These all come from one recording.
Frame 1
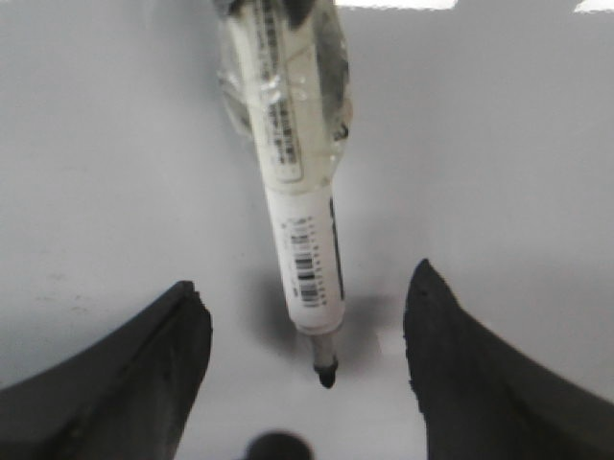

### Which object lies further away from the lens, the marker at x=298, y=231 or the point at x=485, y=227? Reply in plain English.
Looking at the marker at x=298, y=231 and the point at x=485, y=227, the one further back is the point at x=485, y=227.

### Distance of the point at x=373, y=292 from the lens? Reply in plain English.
The camera depth at the point at x=373, y=292 is 148 mm.

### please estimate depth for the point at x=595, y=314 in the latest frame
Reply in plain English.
The point at x=595, y=314 in the latest frame sits 158 mm from the camera.

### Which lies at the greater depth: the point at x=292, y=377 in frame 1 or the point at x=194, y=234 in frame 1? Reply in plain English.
Comparing how far the point at x=292, y=377 in frame 1 and the point at x=194, y=234 in frame 1 are from the camera, the farther is the point at x=292, y=377 in frame 1.

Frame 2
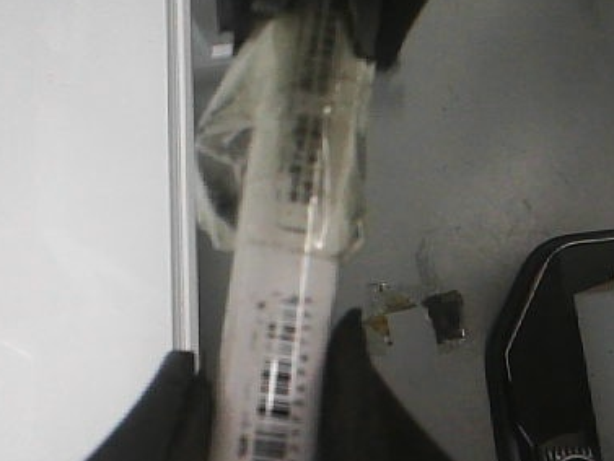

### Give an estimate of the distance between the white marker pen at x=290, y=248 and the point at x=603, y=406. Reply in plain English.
The distance from the white marker pen at x=290, y=248 to the point at x=603, y=406 is 797 mm.

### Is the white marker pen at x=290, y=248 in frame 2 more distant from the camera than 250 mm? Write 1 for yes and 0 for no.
0

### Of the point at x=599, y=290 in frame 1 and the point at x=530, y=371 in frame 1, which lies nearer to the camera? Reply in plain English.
Of the point at x=599, y=290 in frame 1 and the point at x=530, y=371 in frame 1, the lower depth value goes to the point at x=530, y=371 in frame 1.

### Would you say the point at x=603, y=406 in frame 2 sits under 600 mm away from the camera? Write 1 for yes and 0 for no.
0

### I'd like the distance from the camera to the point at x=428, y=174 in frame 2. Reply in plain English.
Measured from the camera, the point at x=428, y=174 in frame 2 is 1139 mm away.

